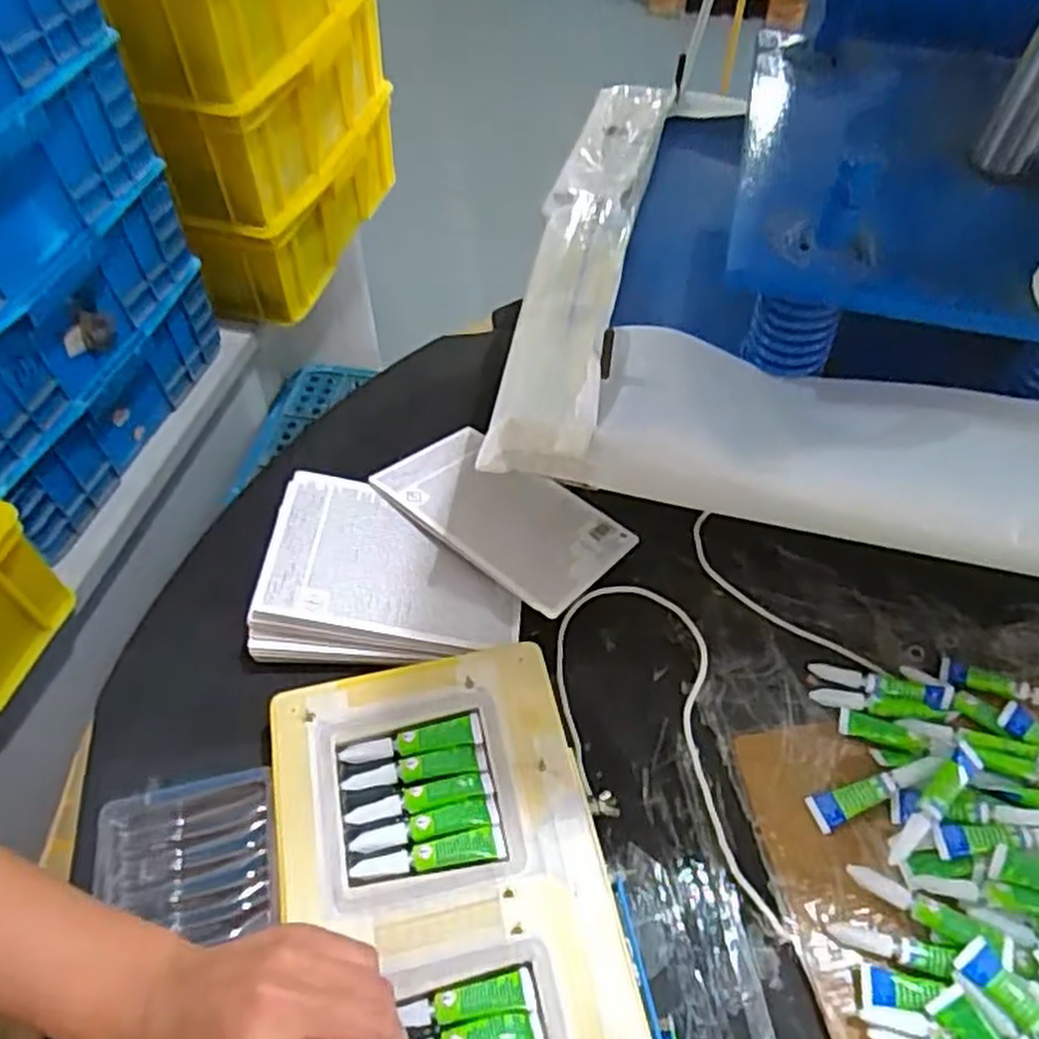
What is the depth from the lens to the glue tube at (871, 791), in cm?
46.1
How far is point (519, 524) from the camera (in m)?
0.562
